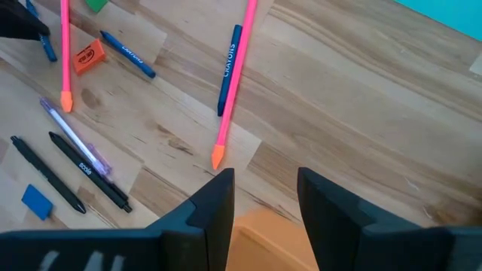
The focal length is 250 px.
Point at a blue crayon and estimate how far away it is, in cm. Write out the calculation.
Pixel: (230, 68)
Edges: (218, 115), (238, 25)
Apparent size = √((238 - 218)² + (115 - 25)²) = 92 px
Physical size ≈ 9.0 cm
Distance from the camera = focal length × physical size / apparent size = 250 × 9.0 / 92 = 24.5 cm
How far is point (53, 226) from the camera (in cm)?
31.1
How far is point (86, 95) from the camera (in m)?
0.292
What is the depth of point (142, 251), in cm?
3.7
